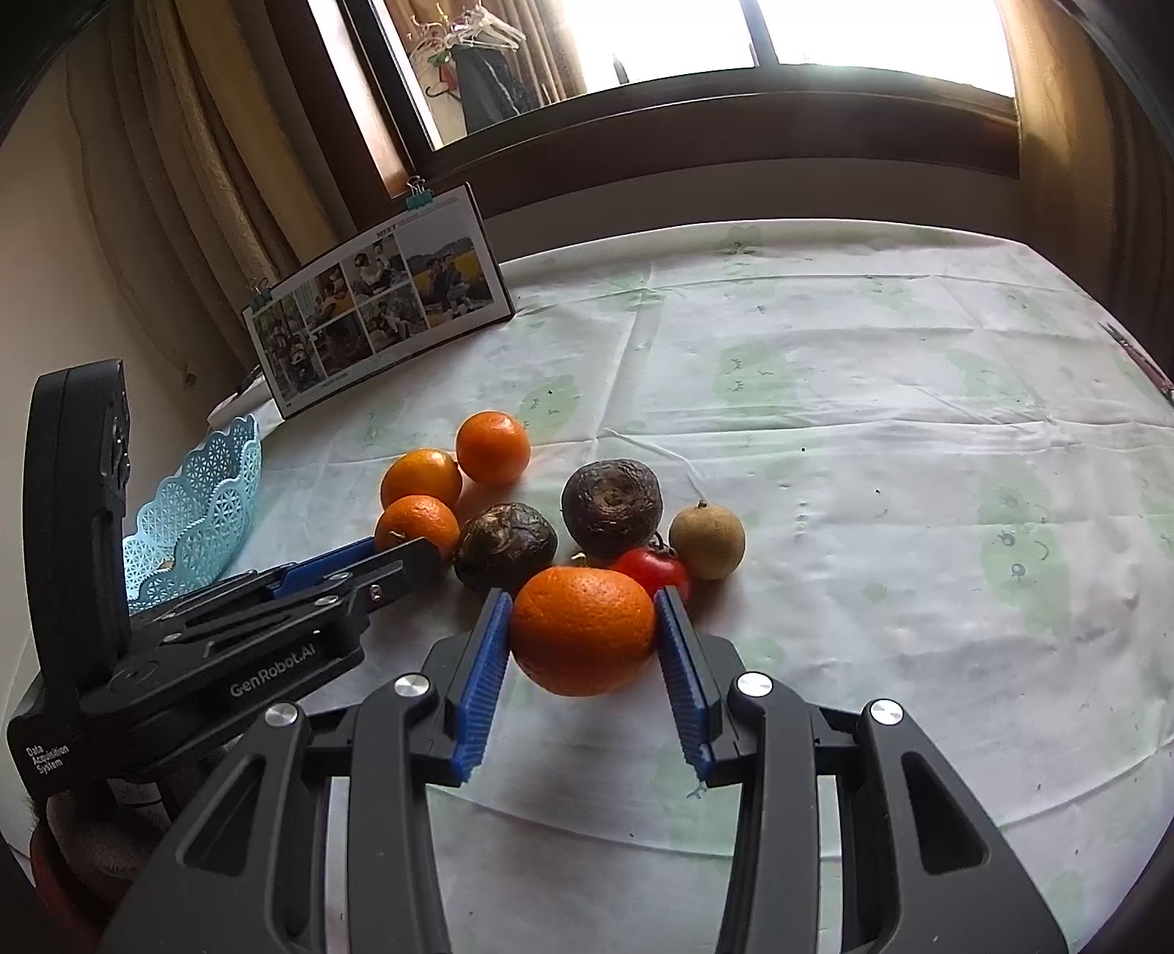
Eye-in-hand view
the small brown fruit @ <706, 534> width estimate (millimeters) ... 24
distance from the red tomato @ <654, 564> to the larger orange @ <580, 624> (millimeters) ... 45
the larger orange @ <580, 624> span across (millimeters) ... 36
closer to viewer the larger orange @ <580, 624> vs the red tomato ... larger orange
